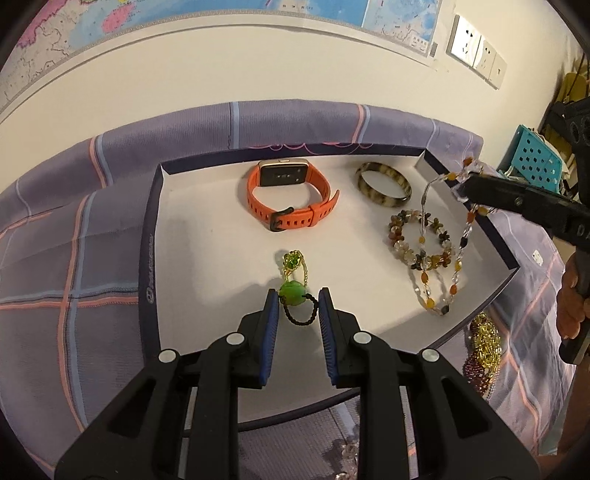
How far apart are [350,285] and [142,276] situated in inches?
5.06

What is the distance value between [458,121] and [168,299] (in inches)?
22.23

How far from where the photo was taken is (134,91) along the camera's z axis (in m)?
0.157

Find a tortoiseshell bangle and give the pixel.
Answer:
[383,184]

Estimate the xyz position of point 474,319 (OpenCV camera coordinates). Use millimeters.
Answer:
(144, 66, 133)

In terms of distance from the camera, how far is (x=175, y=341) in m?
0.108

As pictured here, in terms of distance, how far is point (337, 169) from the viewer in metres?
0.218

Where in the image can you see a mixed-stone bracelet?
(418, 240)

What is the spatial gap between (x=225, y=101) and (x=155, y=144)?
0.300ft

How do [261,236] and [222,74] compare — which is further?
[222,74]

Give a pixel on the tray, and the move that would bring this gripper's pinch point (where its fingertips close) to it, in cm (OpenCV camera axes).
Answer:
(207,236), offset (-6.4, -3.6, 2.3)

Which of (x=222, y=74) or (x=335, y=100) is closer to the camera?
(x=222, y=74)

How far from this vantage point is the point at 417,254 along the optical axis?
0.163m

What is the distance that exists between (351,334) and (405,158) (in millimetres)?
238

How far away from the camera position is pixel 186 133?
0.204 m

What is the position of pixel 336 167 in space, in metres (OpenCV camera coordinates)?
(0.039, -0.071, 0.217)

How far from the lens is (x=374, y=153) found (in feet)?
0.736

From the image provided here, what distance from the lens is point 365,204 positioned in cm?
19.8

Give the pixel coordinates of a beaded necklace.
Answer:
(454,289)

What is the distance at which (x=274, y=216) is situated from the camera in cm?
15.2

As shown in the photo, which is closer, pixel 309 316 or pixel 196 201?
pixel 309 316

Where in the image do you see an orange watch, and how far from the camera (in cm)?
(290, 197), 18.8 cm
